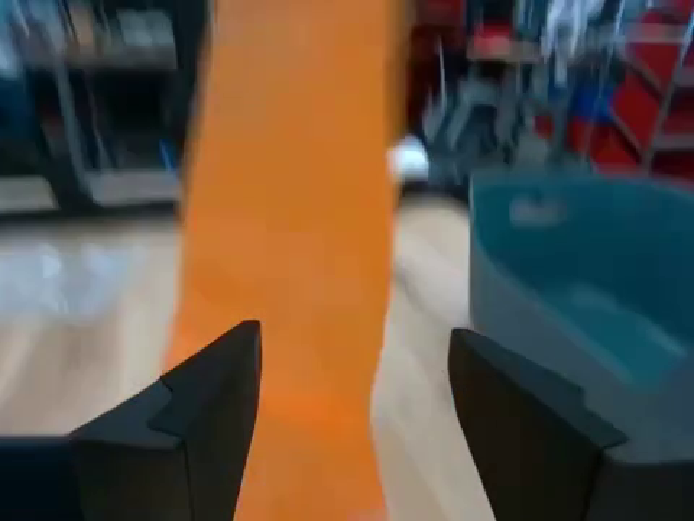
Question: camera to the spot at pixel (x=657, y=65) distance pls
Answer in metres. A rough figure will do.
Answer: Roughly 2.56m.

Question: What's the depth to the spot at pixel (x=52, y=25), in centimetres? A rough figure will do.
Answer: 206cm.

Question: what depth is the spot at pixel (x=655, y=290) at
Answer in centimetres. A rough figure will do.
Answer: 43cm.

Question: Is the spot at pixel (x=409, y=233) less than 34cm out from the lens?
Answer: no

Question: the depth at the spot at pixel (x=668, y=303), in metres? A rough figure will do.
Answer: About 0.42m.

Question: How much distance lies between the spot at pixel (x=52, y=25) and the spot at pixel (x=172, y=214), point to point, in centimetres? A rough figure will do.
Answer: I get 210cm.

